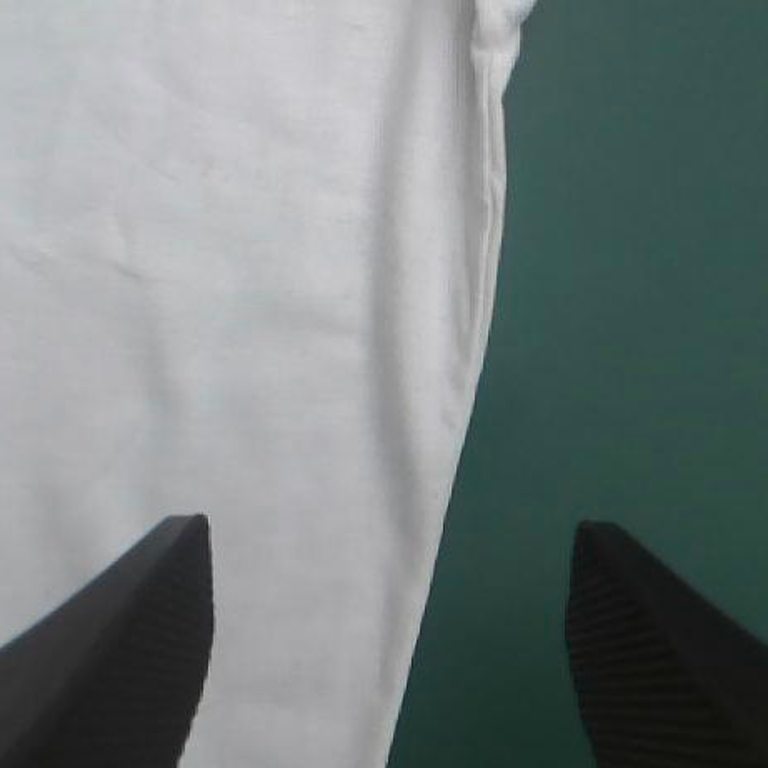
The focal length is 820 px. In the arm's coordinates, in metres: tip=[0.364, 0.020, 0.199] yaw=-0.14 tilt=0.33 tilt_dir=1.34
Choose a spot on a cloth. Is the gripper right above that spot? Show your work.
Cloth: at (175, 242)
Spot straight below the gripper: (374, 457)
Gap right in the image: about -0.058 m
Gap up in the image: about 0.061 m
Image right, in the arm's axes = (cos(yaw), sin(yaw)) = (cos(-0.14), sin(-0.14)) = (0.990, -0.140)
Image up, in the arm's axes = (-sin(yaw), cos(yaw)) = (0.140, 0.990)
Move = gap right * image right + gap up * image up = -0.058 * (0.990, -0.140) + 0.061 * (0.140, 0.990) = (-0.049, 0.069) m
Goal = tip + move = (0.364, 0.020) + (-0.049, 0.069) = (0.315, 0.089) m
Length of the move = sqrt((-0.049)^2 + 0.069^2) = 0.085 m
Lined up (within 0.02 m)? 0.085 >= 0.02, so no
